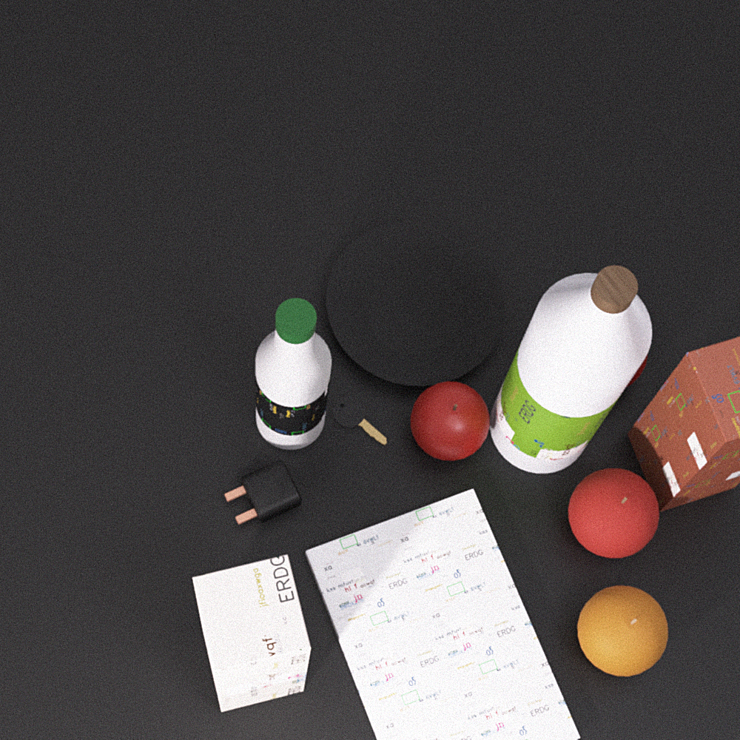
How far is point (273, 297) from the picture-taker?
4.473 ft

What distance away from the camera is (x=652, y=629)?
1.216 metres

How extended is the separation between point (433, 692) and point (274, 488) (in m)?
0.214

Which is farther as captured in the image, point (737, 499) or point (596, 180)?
point (596, 180)

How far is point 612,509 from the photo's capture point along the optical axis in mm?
1244

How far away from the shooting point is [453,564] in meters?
1.276

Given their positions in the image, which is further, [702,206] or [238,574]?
[702,206]

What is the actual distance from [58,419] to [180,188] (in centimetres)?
24.6

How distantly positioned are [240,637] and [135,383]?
34.5 cm

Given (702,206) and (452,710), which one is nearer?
(452,710)

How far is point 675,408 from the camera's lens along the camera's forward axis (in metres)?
1.209

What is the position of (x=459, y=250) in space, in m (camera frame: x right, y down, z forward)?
(0.081, -0.108, 1.376)

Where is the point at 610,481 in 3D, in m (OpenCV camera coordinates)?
(0.200, 0.092, 1.256)

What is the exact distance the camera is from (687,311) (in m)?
1.386

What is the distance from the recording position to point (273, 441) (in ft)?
4.280

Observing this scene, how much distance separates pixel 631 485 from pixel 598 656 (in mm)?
143

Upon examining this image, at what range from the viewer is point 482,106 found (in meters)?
1.446
